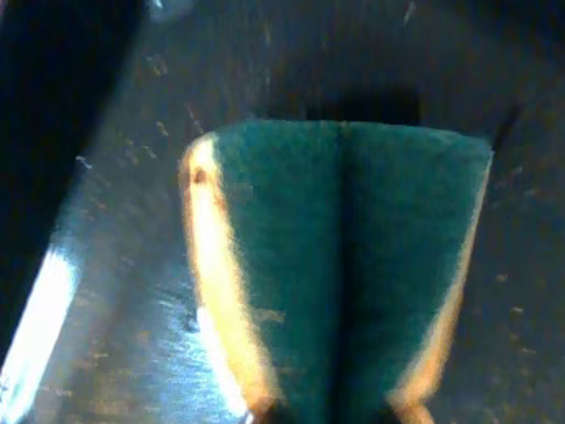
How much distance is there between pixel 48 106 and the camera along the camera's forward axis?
14.4 centimetres

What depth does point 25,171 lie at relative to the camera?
5.82 inches

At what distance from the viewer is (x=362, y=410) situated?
0.257ft

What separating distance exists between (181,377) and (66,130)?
0.241 feet

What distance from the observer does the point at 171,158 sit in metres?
0.14

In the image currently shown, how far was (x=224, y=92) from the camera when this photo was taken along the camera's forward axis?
0.14 metres

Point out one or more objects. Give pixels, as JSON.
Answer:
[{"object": "sponge", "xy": [342, 265]}]

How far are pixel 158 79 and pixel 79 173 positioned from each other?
0.107ft

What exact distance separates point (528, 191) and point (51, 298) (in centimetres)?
13.1

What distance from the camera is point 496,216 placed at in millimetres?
133

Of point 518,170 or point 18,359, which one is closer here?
point 518,170

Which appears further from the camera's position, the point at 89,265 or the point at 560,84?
the point at 89,265

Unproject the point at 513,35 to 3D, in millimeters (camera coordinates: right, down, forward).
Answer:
(56, -43, 126)

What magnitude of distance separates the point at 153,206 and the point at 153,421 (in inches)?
2.47

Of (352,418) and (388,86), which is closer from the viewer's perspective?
(352,418)

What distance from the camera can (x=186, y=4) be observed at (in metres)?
0.14

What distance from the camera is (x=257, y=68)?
0.446ft

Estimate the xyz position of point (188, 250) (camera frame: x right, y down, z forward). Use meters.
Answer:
(-0.025, 0.010, 0.145)
